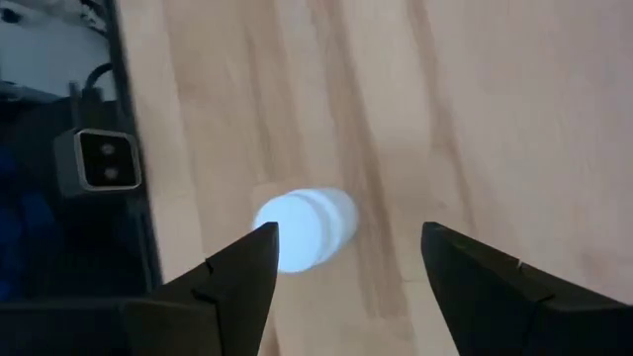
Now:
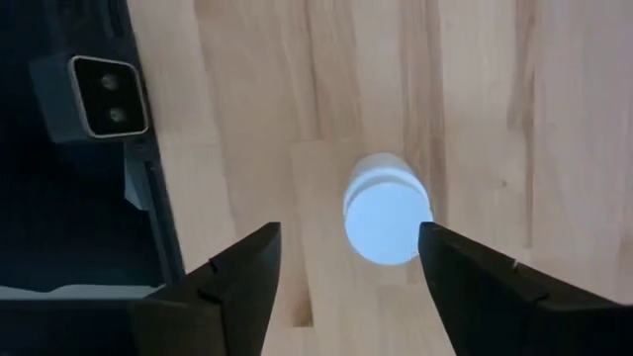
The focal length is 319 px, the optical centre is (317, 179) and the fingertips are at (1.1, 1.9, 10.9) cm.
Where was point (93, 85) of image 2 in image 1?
[96, 152]
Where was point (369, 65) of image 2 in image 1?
[306, 117]
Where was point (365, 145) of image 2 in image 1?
[310, 182]
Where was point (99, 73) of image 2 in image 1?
[101, 143]
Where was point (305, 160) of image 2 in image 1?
[262, 200]
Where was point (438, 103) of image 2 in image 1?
[367, 140]
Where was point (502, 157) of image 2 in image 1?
[435, 178]
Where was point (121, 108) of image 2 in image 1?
[115, 167]
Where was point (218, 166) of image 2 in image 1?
[195, 211]
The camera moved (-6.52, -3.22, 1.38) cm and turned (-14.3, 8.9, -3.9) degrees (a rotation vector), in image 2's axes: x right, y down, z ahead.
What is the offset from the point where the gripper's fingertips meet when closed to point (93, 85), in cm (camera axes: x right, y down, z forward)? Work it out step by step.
In image 1: (96, 152)
Lens distortion: small
With the camera's turn undone = (96, 152) rotated by (14.3, -8.9, 3.9) degrees = (0, 37)
Disparity in x = 0 - 93 = -93 px
Pixels from centre = 0 - 317 = -317 px
Depth = (focal length * move right - pixels from centre * move ahead) / disparity = (319 * (-6.52) - (-317) * 1.38) / (-93) = (-2079.88 - (-437.46)) / (-93) = -1642.42 / (-93) = 17.7 cm
Right of the camera ~ -12.7 cm
Down from the camera ~ -5.3 cm
From the fingertips = (right, down, depth) - fingertips = (-12.7, -5.3, 17.7) - (1.1, 1.9, 10.9) = (-13.8, -7.2, 6.8) cm
Would closing now pinch that exact spot? no
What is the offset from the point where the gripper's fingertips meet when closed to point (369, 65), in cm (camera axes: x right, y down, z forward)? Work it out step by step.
In image 1: (306, 117)
Lens distortion: small
With the camera's turn undone = (306, 117) rotated by (14.3, -8.9, 3.9) degrees = (260, 24)
Disparity in x = 260 - 369 = -109 px
Pixels from centre = 260 - 317 = -57 px
Depth = (focal length * move right - pixels from centre * move ahead) / disparity = (319 * (-6.52) - (-57) * 1.38) / (-109) = (-2079.88 - (-78.66)) / (-109) = -2001.22 / (-109) = 18.4 cm
Right of the camera = (x - centre x) * depth / focal length = (369 - 317) * 18.4 / 319 = 3.0 cm
Down from the camera = (y - centre y) * depth / focal length = (65 - 179) * 18.4 / 319 = -6.6 cm
From the fingertips = (right, down, depth) - fingertips = (3.0, -6.6, 18.4) - (1.1, 1.9, 10.9) = (1.9, -8.5, 7.5) cm
Would closing now pinch that exact spot? no
